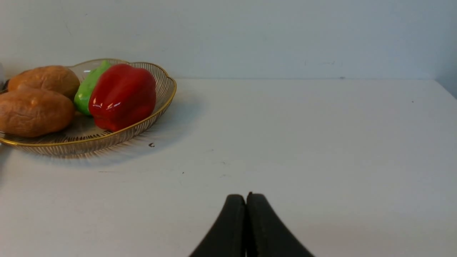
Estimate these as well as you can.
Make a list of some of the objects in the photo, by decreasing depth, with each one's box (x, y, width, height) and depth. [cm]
1. brown potato: [8, 66, 72, 35]; 45.7 cm
2. green bell pepper: [74, 60, 37, 56]; 44.0 cm
3. gold wire basket: [0, 59, 177, 97]; 42.3 cm
4. red bell pepper: [89, 64, 67, 68]; 39.4 cm
5. brown potato: [0, 88, 75, 49]; 39.0 cm

